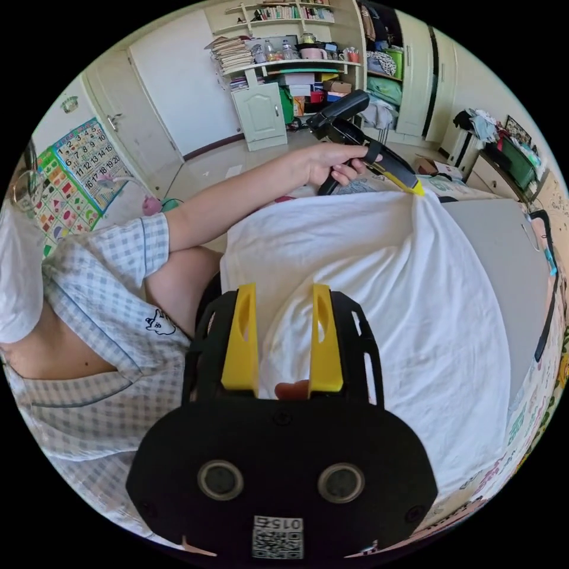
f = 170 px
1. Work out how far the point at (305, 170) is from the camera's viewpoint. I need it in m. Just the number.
0.255
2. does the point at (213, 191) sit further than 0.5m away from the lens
no
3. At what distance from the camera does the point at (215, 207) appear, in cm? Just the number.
27.0
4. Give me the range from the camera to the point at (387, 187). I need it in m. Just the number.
0.291
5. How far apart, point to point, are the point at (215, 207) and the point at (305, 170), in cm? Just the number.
17.6
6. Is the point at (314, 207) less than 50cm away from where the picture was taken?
yes
